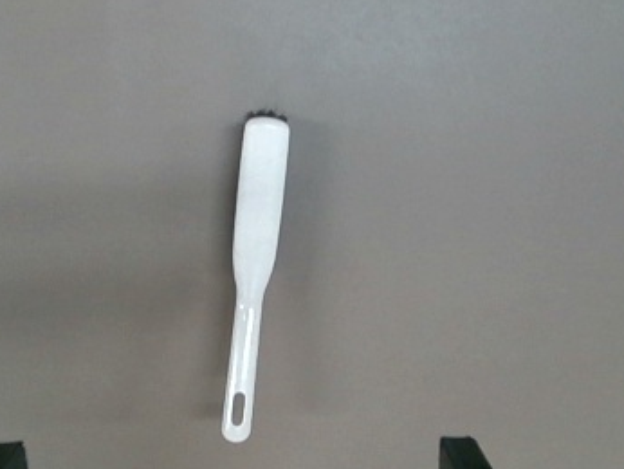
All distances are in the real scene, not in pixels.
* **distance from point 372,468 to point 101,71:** 464 mm
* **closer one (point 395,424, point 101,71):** point 101,71
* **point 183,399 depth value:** 685 mm
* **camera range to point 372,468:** 712 mm
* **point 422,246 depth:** 666 mm
